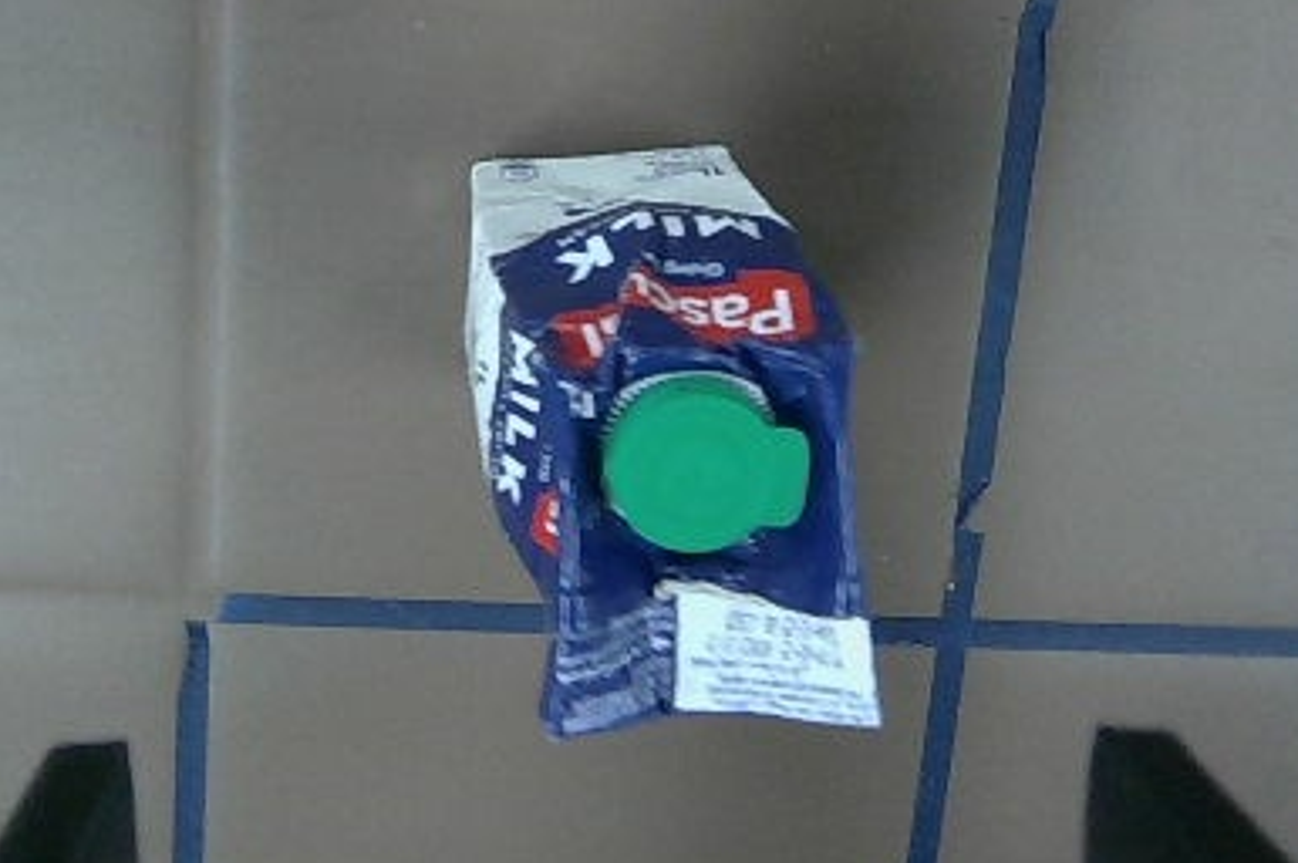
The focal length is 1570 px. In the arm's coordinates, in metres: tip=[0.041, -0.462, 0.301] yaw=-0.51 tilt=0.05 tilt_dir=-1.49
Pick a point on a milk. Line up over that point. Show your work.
Milk: pixel (682, 446)
Spot straight below the gripper: (534, 420)
Error right in the image ≈ 0.026 m
Error up in the image ≈ -0.003 m
Image right, in the arm's axes = (cos(yaw), sin(yaw)) = (cos(-0.51), sin(-0.51)) = (0.873, -0.488)
Image up, in the arm's axes = (-sin(yaw), cos(yaw)) = (0.488, 0.873)
Move = error right × image right + error up × image up = 0.026 × (0.873, -0.488) + (-0.003) × (0.488, 0.873) = (0.021, -0.015) m
Target = tip + move = (0.041, -0.462) + (0.021, -0.015) = (0.062, -0.477) m
Length of the move = √(0.021² + (-0.015)²) = 0.026 m
Lined up already (within 0.02 m)? 0.026 ≥ 0.02, so no
